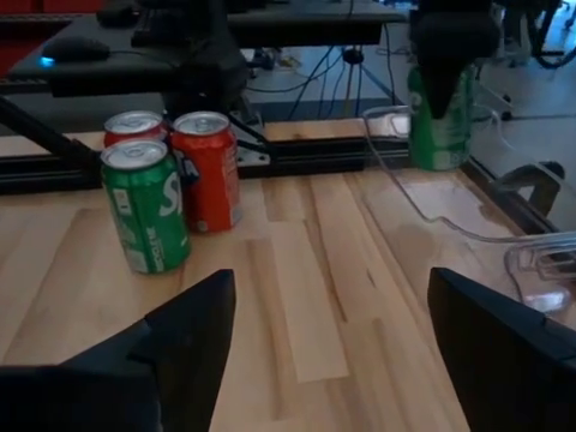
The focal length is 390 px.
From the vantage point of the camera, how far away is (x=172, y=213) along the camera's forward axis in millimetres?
355

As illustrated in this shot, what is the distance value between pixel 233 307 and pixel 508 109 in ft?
11.409

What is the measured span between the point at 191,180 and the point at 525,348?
0.359 meters

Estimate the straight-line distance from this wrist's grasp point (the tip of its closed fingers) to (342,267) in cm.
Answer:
29.6

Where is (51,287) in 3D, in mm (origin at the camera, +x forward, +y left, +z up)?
(371, 228, -69)

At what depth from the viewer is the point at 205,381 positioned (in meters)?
0.081

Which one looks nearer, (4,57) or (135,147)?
(135,147)

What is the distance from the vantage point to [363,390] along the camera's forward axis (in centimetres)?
29.2

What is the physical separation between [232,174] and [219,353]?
1.094 feet

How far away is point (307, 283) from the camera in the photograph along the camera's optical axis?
38.0 cm

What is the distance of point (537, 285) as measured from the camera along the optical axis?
0.383 meters

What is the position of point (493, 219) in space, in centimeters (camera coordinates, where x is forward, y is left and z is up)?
(47.1, -24.9, -0.4)

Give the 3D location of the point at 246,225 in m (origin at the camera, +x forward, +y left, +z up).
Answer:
(0.454, 0.048, -0.010)

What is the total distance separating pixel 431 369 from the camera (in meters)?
0.308

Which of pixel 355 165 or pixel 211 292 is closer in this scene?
pixel 211 292

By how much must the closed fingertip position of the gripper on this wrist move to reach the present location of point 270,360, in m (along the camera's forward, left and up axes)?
(0.202, 0.024, -0.097)

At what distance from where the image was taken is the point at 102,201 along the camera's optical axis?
1.611ft

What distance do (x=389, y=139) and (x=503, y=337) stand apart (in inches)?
22.00

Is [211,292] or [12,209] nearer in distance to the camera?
[211,292]

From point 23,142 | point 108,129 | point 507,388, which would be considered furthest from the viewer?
point 23,142

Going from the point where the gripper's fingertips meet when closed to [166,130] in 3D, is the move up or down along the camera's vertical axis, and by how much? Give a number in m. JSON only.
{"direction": "up", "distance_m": 0.106}

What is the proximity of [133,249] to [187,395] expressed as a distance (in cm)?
31.7

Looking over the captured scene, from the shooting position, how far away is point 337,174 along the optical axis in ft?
1.812

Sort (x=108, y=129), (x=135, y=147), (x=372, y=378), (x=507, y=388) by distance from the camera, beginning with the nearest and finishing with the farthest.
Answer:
(x=507, y=388)
(x=372, y=378)
(x=135, y=147)
(x=108, y=129)

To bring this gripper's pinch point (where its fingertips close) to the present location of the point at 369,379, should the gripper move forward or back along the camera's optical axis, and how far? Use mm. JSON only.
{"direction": "forward", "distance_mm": 190}

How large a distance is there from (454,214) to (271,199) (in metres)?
0.225

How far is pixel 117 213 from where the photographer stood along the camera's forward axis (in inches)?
13.41
